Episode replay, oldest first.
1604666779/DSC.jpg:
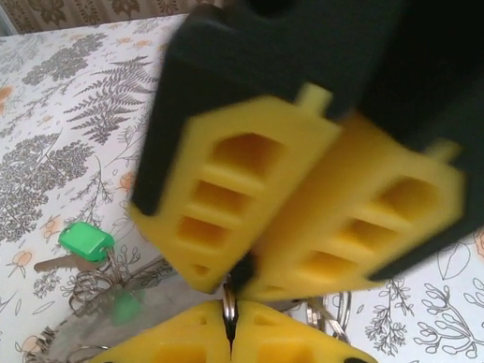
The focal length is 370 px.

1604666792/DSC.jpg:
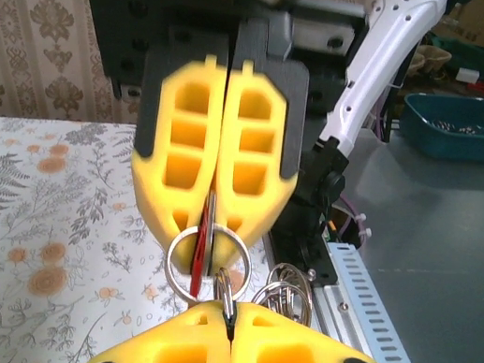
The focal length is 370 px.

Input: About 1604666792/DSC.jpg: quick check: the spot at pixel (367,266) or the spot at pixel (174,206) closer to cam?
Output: The spot at pixel (174,206) sits closer.
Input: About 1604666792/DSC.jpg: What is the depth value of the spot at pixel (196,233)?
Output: The depth is 10.5 cm.
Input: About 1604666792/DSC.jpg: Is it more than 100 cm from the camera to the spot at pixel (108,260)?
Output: No
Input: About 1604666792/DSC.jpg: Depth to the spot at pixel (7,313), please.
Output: Roughly 35.1 cm from the viewpoint.
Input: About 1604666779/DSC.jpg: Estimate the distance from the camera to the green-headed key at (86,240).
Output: Around 23.0 cm.
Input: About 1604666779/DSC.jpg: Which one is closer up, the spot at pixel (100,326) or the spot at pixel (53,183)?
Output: Closer: the spot at pixel (100,326)
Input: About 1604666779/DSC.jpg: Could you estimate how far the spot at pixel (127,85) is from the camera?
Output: Depth: 38.8 cm.
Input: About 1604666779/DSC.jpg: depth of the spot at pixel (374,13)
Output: 4.1 cm.
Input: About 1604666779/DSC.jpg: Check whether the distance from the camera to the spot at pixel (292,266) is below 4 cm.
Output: No
